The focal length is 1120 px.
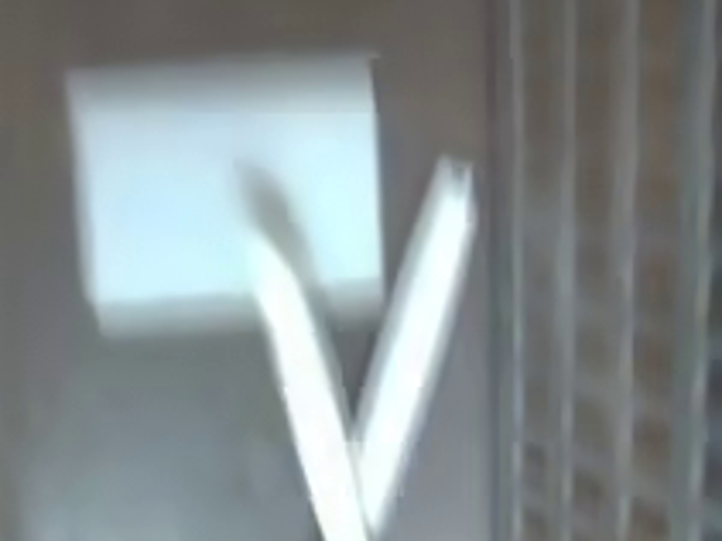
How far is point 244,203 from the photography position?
0.730ft

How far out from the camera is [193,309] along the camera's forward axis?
0.222 m

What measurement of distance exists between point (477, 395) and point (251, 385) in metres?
0.048

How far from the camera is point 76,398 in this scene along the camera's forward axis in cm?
21.7

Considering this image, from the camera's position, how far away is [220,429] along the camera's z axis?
226 mm

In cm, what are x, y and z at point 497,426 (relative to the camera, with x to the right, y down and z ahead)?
(2.8, 3.3, 24.1)

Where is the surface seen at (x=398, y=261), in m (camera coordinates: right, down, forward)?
(0.007, -0.001, 0.232)

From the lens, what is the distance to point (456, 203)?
0.768 ft

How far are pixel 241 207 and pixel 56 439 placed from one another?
0.196 feet

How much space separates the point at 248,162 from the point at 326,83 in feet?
0.072

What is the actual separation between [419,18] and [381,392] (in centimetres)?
7.5

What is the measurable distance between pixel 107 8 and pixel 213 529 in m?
0.107

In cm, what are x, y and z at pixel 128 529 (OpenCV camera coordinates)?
(-4.8, 5.3, 22.3)

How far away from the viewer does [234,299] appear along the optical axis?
0.224m

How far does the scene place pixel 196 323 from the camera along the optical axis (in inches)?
8.75

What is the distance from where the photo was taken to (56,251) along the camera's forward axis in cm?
21.3

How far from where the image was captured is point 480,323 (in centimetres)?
23.8
